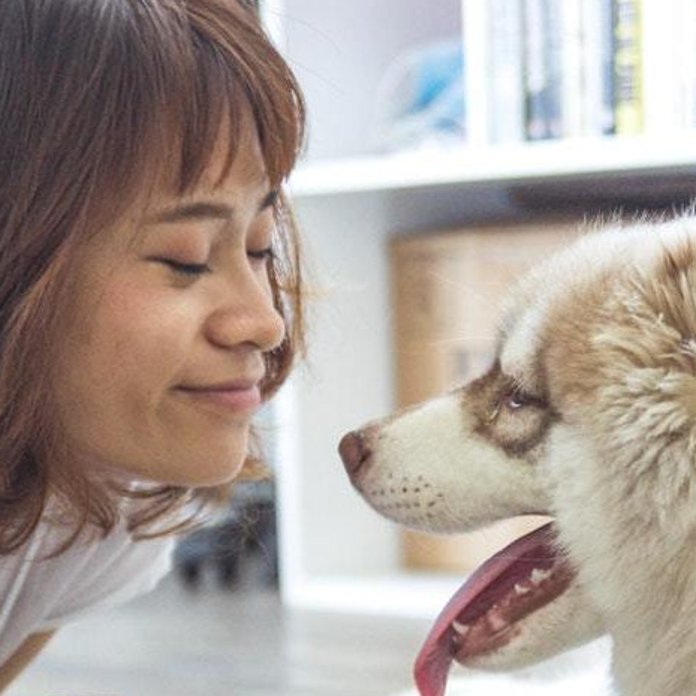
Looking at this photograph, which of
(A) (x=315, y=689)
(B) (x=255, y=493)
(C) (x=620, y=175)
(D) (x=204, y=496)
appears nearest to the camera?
(D) (x=204, y=496)

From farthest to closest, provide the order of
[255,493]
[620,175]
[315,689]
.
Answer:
[255,493] → [620,175] → [315,689]

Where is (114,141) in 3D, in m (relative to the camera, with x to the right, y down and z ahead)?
(-0.17, -0.15, 1.11)

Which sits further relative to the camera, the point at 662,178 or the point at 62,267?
the point at 662,178

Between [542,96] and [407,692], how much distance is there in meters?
0.98

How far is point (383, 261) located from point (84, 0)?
1.43 meters

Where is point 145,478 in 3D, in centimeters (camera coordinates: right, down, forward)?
(-16, 11, 123)

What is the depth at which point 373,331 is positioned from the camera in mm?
2559

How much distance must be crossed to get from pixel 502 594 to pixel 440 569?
4.50 feet

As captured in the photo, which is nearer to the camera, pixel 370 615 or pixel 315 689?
pixel 315 689

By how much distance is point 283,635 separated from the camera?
7.22 feet

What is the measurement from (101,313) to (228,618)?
133 cm

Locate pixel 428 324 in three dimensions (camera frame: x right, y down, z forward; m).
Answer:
(0.13, -0.04, 2.49)

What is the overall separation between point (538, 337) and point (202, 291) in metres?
0.26

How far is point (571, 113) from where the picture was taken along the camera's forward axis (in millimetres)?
2271

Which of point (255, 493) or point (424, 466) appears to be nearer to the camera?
point (424, 466)

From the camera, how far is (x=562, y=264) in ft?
3.81

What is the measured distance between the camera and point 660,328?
1008mm

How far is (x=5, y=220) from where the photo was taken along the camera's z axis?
108cm

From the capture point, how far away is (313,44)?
2.54 metres

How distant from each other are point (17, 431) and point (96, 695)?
82 centimetres

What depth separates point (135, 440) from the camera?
1.17m

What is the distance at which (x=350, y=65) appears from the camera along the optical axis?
2.61 metres
